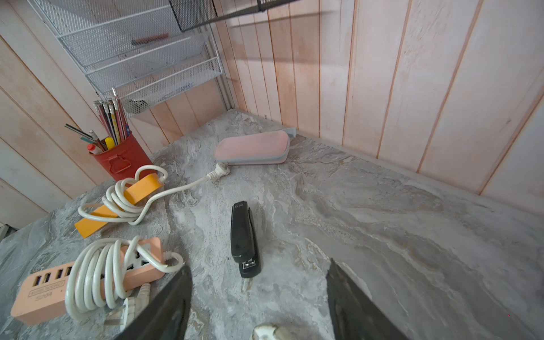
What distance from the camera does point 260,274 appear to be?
256 millimetres

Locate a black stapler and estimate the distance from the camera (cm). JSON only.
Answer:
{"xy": [244, 238], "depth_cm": 25.1}

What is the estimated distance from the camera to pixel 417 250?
0.756ft

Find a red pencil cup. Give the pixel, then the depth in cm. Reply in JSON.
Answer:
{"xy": [120, 158], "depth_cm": 42.1}

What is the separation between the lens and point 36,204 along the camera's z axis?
535 millimetres

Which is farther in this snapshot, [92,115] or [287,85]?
[92,115]

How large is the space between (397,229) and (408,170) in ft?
0.408

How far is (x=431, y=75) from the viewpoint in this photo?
10.46 inches

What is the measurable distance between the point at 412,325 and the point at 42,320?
0.423 meters

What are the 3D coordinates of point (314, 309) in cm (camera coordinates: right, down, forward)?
(6.1, 14.9, 21.4)

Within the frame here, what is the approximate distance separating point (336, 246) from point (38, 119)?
0.735m

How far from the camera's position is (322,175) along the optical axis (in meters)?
0.359

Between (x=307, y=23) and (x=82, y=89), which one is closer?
(x=307, y=23)

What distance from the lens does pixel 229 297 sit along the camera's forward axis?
24.6 cm

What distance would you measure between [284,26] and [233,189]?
1.137 ft

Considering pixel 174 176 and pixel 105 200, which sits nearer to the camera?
pixel 105 200

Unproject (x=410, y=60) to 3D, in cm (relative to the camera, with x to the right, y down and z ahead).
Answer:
(21.8, -14.6, 27.5)

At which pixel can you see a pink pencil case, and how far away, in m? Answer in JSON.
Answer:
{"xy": [253, 148], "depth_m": 0.416}

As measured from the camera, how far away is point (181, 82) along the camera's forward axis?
556 mm

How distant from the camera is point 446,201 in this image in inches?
10.44
